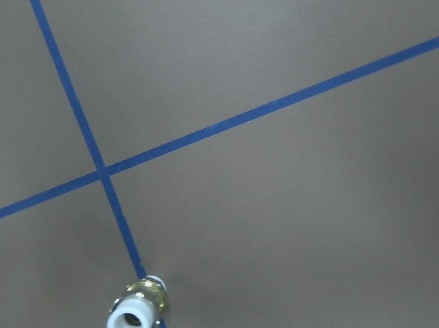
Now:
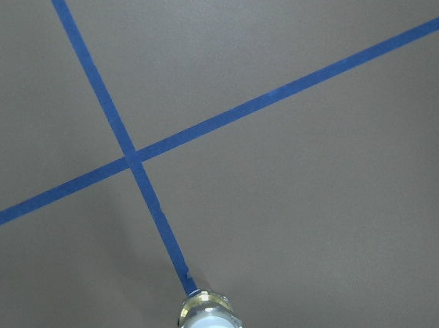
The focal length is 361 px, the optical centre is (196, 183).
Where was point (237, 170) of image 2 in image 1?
[183, 186]
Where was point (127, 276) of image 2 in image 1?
[95, 262]
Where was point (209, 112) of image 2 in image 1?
[163, 139]
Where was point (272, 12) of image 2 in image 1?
[219, 59]
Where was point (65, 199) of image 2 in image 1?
[51, 200]
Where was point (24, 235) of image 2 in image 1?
[21, 225]
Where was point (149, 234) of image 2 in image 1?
[113, 231]
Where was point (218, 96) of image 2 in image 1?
[171, 127]
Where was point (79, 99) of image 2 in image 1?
[64, 124]
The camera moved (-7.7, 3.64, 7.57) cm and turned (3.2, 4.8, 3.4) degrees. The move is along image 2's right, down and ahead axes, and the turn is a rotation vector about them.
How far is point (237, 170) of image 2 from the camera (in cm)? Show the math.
Same point in image 1: (183, 186)
Lens distortion: small
Corrected for the turn = (183, 186) rotated by (-3.2, -4.8, -3.4) degrees = (153, 208)
Parallax in x = 153 - 237 = -84 px
Pixels from centre = 153 - 196 = -43 px
Depth = (focal length * move right - pixels from centre * move ahead) / parallax = (361 * (-7.7) - (-43) * 7.57) / (-84) = (-2779.7 - (-325.51)) / (-84) = -2454.19 / (-84) = 29.2 cm
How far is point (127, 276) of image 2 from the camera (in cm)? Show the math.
Same point in image 1: (95, 262)
Lens distortion: small
Corrected for the turn = (95, 262) rotated by (-3.2, -4.8, -3.4) degrees = (66, 293)
Parallax in x = 66 - 127 = -61 px
Pixels from centre = 66 - 196 = -130 px
Depth = (focal length * move right - pixels from centre * move ahead) / parallax = (361 * (-7.7) - (-130) * 7.57) / (-61) = (-2779.7 - (-984.1)) / (-61) = -1795.6 / (-61) = 29.4 cm
